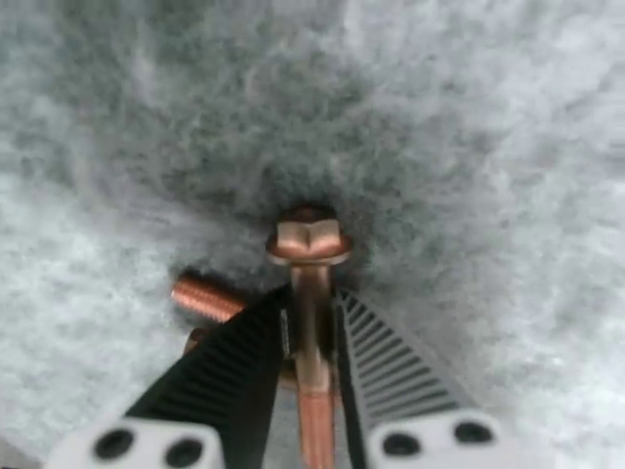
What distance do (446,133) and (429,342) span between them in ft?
0.204

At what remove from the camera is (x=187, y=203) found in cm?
11.4

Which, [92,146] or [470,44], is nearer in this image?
[470,44]

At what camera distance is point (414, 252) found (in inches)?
4.42

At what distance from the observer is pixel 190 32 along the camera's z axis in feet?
0.299

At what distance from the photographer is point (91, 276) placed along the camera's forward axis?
13.2 centimetres

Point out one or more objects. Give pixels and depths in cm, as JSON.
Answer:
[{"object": "copper hex-flange bolt", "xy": [309, 242], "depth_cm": 9.9}, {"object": "grey bench", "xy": [488, 147], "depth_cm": 9.6}]

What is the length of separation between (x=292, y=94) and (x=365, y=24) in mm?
20

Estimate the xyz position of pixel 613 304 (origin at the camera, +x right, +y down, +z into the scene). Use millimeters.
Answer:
(77, 18, 112)

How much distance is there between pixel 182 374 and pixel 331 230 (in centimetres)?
4.5

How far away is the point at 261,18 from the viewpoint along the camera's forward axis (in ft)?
0.289

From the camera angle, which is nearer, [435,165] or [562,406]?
[435,165]

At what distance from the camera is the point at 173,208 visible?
11.5cm

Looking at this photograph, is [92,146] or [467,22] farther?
[92,146]

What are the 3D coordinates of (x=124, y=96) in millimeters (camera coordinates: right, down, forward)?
(-43, -32, 101)

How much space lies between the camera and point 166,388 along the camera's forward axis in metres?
0.090

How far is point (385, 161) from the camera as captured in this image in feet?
0.330

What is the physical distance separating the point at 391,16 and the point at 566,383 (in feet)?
0.367
